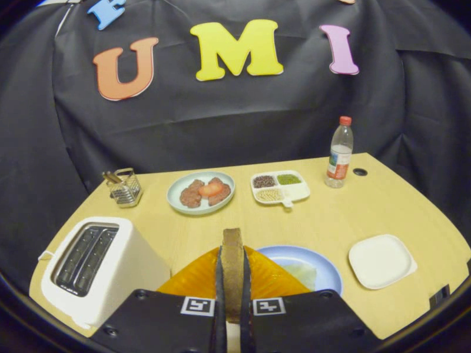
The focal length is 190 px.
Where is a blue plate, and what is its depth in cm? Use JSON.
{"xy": [285, 254], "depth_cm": 32.2}
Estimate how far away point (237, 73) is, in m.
0.70
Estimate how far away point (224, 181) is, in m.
0.60
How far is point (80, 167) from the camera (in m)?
0.70
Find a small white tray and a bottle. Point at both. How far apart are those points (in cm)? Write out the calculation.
Small white tray: at (296, 191), depth ≈ 52.7 cm
Bottle: at (341, 148), depth ≈ 48.1 cm
Difference across the image ≈ 18.7 cm
Depth difference = 52.7 − 48.1 = 4.6 cm
Total distance = √(difference across the image² + depth difference²) = √(18.7² + 4.6²) = 19.3 cm
